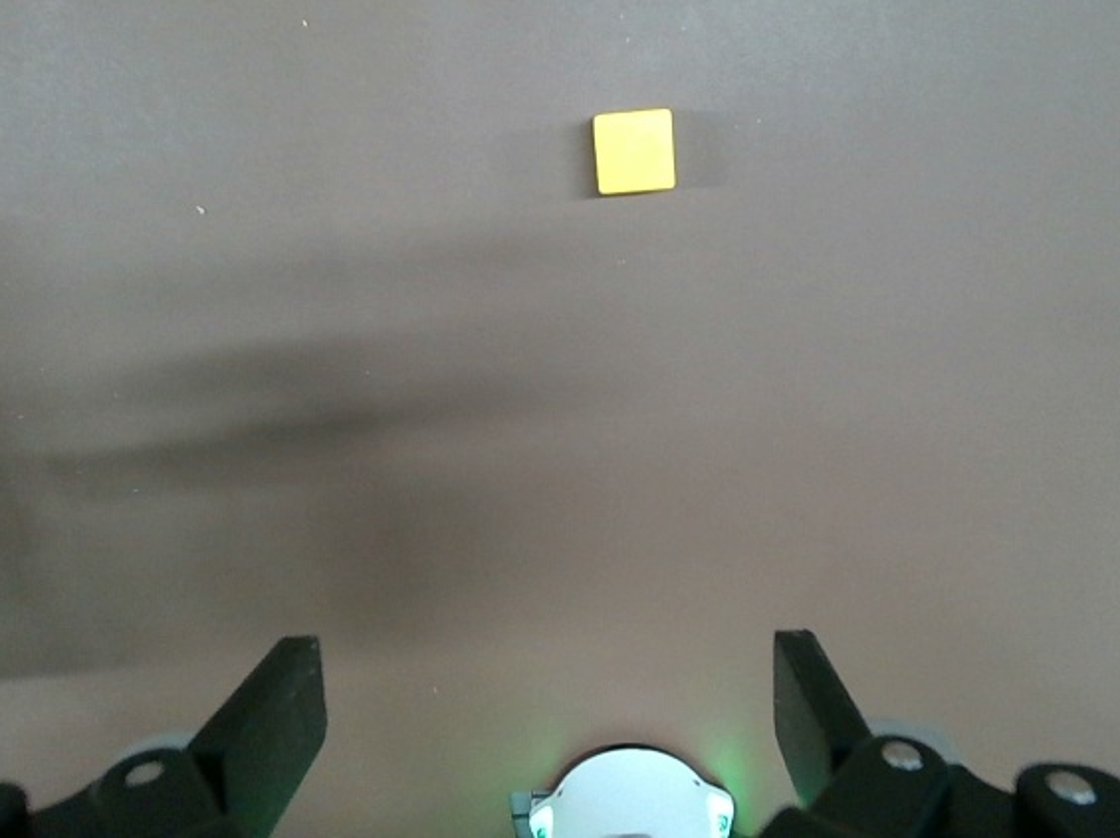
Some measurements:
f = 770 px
<question>Would the block go between two walls 40 millimeters apart? Return a boolean.</question>
<answer>false</answer>
<question>Looking at this photo, what's the depth of the block?</question>
<answer>493 millimeters</answer>
